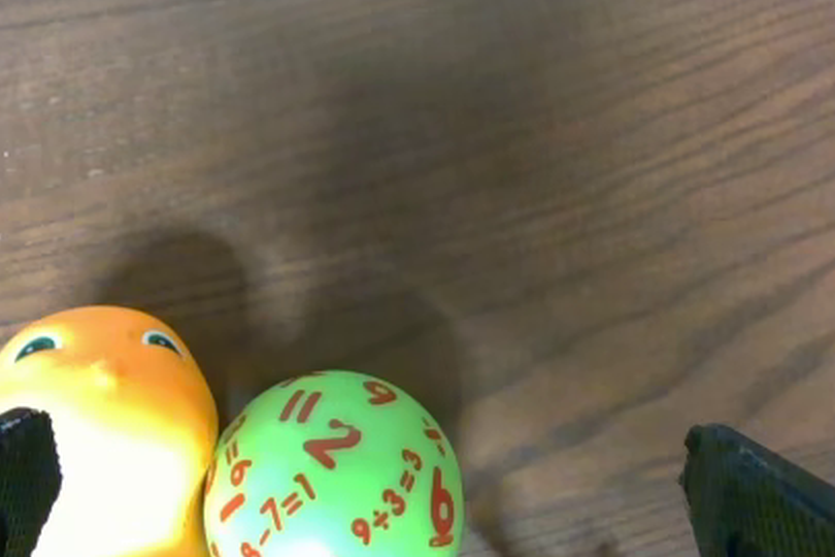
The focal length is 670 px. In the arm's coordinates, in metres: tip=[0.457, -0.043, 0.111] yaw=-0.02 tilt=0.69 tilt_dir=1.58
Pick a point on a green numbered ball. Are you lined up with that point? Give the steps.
Green numbered ball: at (332, 500)
Where the gripper would land if lowered vertically: (371, 448)
Offset right in the image ≈ -0.008 m
Offset up in the image ≈ -0.011 m
Image right, in the arm's axes = (cos(yaw), sin(yaw)) = (cos(-0.02), sin(-0.02)) = (1.000, -0.020)
Image up, in the arm's axes = (-sin(yaw), cos(yaw)) = (0.020, 1.000)
Move = offset right * image right + offset up * image up = -0.008 * (1.000, -0.020) + (-0.011) * (0.020, 1.000) = (-0.008, -0.011) m
Goal = tip + move = (0.457, -0.043) + (-0.008, -0.011) = (0.449, -0.054) m
Distance to move = sqrt((-0.008)^2 + (-0.011)^2) = 0.014 m
Lined up (within 0.02 m)? 0.014 < 0.02, so yes
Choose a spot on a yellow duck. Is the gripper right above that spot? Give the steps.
Yellow duck: at (97, 366)
Where the gripper would land if lowered vertically: (371, 448)
Offset right in the image ≈ -0.064 m
Offset up in the image ≈ 0.017 m
Image right, in the arm's axes = (cos(yaw), sin(yaw)) = (cos(-0.02), sin(-0.02)) = (1.000, -0.020)
Image up, in the arm's axes = (-sin(yaw), cos(yaw)) = (0.020, 1.000)
Move = offset right * image right + offset up * image up = -0.064 * (1.000, -0.020) + 0.017 * (0.020, 1.000) = (-0.064, 0.018) m
Goal = tip + move = (0.457, -0.043) + (-0.064, 0.018) = (0.393, -0.025) m
Distance to move = sqrt((-0.064)^2 + 0.018^2) = 0.066 m
Lined up (within 0.02 m)? 0.066 >= 0.02, so no
